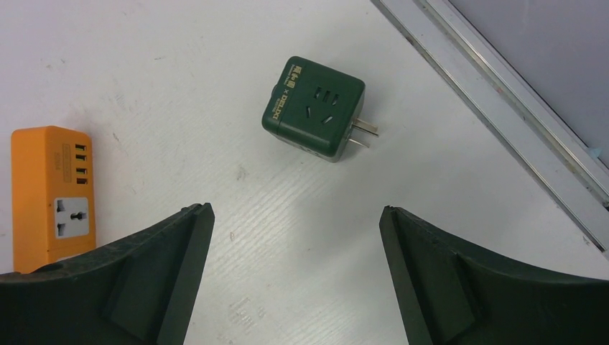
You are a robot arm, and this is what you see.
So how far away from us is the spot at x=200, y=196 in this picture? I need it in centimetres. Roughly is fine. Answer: Roughly 28 centimetres from the viewpoint.
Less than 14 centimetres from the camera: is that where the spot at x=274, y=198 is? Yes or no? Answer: No
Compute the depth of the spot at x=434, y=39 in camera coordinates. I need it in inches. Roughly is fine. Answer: Approximately 11 inches.
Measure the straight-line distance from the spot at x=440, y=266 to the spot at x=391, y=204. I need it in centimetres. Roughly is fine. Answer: Roughly 17 centimetres.
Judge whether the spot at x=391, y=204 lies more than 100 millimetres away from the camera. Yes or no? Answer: Yes
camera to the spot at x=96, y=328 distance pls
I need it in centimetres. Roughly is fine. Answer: About 7 centimetres from the camera.
